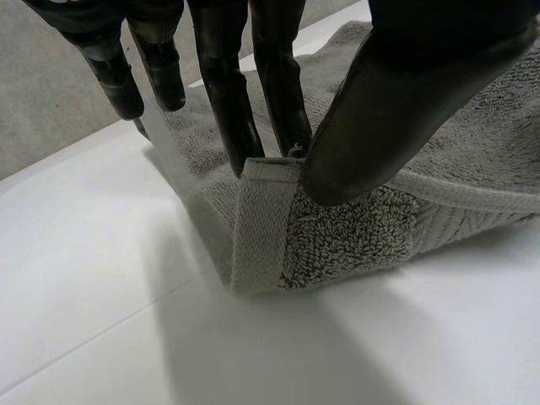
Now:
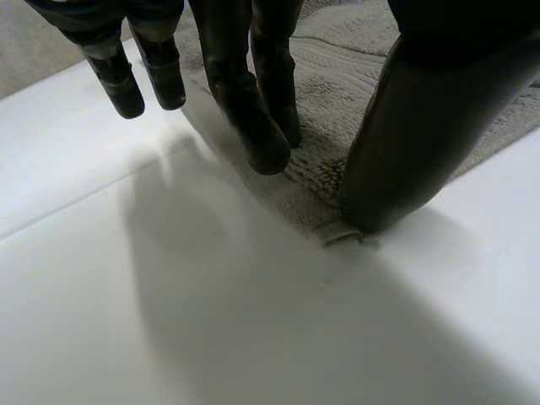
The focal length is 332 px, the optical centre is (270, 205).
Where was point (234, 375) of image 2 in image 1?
out of view
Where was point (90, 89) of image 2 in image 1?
[103, 177]
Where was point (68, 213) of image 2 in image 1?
[90, 353]
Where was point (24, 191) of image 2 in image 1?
[41, 314]
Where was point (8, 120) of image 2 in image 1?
[21, 209]
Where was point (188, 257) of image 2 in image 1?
out of view
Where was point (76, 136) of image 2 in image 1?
[92, 241]
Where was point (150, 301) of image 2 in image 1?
out of view
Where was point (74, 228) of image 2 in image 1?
[97, 376]
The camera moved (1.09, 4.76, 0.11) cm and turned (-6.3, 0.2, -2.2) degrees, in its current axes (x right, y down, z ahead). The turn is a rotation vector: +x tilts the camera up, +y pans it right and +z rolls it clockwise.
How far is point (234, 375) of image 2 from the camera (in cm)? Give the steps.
In image 1: out of view, so can't triangulate
Depth by eye: about 8.3 cm
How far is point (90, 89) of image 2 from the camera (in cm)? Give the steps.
In image 1: (103, 177)
Lens distortion: small
With the camera's turn undone = (103, 177) rotated by (6.3, -0.2, 2.2) degrees = (101, 133)
Parallax in y = 133 - 89 = 44 px
Pixels from centre = 133 - 205 = -72 px
Depth = (focal length * move down - pixels from centre * move ahead) / parallax = (332 * 4.76 - (-72) * 0.11) / 44 = (1580.32 - (-7.92)) / 44 = 1588.24 / 44 = 36.1 cm
